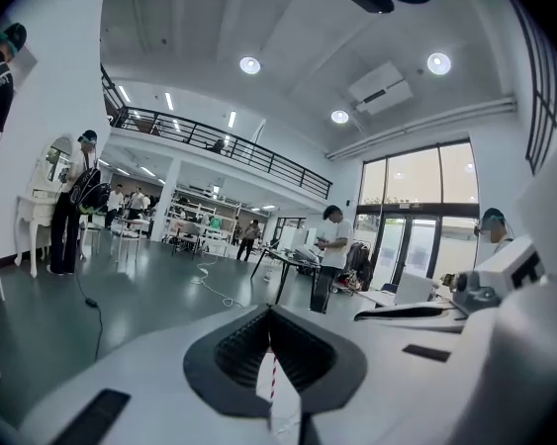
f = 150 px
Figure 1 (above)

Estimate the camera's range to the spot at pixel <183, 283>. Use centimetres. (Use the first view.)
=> 187 centimeters
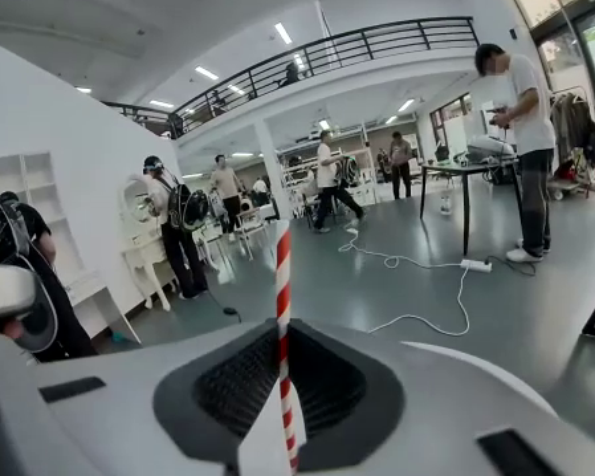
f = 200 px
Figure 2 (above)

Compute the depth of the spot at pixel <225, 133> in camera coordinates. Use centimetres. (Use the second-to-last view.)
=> 407 centimeters
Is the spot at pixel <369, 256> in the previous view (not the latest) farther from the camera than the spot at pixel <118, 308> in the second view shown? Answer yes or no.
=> yes
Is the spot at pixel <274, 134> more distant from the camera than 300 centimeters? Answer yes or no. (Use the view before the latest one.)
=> yes
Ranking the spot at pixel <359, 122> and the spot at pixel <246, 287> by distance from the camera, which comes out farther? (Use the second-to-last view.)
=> the spot at pixel <359, 122>
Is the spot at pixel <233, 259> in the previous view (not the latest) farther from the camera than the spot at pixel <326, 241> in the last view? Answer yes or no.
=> yes
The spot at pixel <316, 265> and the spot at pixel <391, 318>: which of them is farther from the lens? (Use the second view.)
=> the spot at pixel <316, 265>
